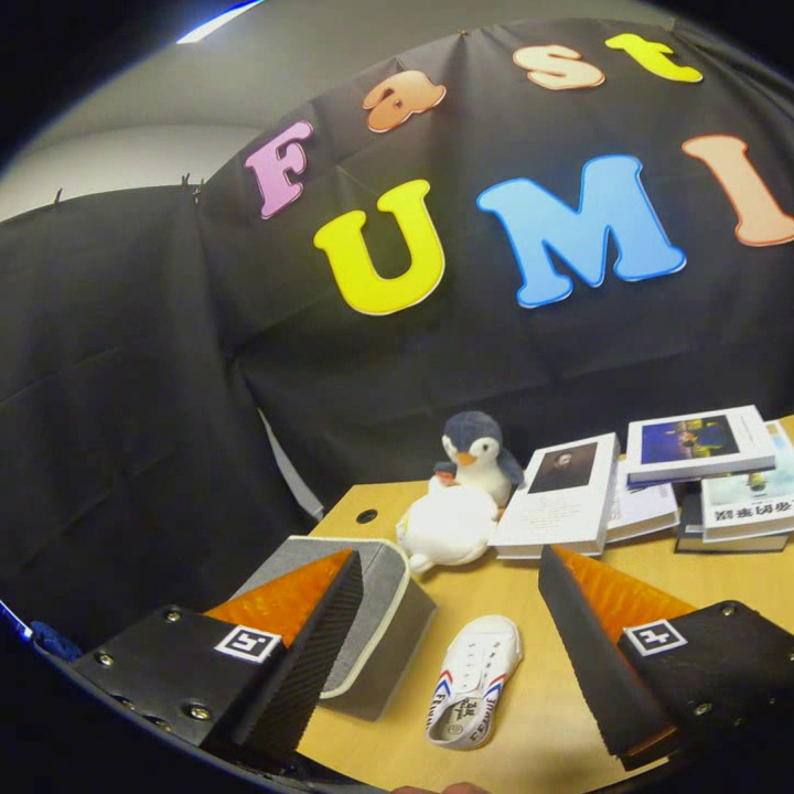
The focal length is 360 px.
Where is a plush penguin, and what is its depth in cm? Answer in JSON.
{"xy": [481, 467], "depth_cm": 62.3}
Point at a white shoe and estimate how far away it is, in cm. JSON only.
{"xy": [486, 652], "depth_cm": 34.6}
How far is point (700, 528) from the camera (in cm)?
38.5
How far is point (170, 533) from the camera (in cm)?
75.6
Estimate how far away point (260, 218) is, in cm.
86.9
